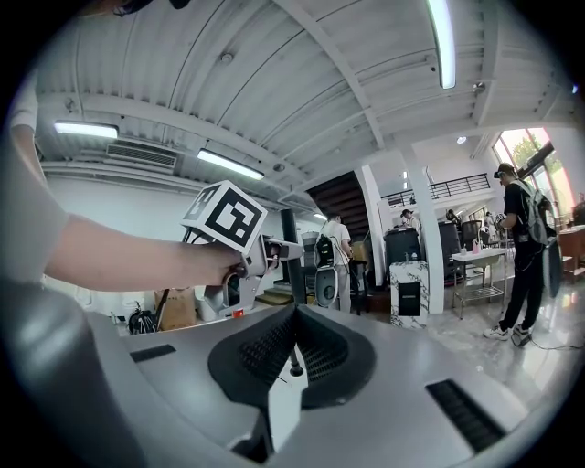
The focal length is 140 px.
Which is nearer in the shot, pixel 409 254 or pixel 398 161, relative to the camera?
pixel 409 254

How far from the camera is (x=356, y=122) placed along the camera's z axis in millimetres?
2568

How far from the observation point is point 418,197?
8.084ft

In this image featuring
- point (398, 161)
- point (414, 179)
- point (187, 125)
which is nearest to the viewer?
point (187, 125)

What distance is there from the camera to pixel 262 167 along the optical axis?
391.0cm

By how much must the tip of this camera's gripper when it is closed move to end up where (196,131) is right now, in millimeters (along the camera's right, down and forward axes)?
(-2010, -2011, 1973)

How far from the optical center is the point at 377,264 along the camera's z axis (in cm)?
317.1

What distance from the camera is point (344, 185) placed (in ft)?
15.327

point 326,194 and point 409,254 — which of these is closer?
point 409,254

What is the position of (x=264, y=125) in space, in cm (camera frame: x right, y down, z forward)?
(-68.0, -222.3, 255.8)

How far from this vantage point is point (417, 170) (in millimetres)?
2474

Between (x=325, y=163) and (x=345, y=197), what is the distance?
5.120 ft

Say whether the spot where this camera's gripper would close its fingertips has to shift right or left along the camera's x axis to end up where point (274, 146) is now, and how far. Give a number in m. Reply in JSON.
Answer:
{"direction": "left", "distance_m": 0.537}

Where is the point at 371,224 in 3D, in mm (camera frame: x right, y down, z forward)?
(2032, -97, 3442)

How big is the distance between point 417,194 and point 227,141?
4406mm

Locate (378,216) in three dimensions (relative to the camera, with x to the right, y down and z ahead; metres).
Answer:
(2.864, -0.410, 4.348)

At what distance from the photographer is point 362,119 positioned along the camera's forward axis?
8.072 ft

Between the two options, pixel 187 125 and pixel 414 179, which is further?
pixel 414 179

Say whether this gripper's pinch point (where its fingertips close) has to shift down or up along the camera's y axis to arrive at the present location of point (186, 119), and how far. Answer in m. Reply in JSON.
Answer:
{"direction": "up", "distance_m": 2.168}

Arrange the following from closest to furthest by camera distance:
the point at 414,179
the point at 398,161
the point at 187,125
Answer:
the point at 187,125, the point at 414,179, the point at 398,161

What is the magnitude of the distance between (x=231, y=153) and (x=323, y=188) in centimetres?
323.8

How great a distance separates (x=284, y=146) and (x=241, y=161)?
127.5cm

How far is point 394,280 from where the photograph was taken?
2.095m

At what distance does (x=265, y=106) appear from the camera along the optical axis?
6.960 ft

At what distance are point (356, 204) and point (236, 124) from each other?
454.4 cm

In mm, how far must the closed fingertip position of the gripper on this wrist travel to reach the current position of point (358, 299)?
3239

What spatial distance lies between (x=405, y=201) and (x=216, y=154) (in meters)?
8.612
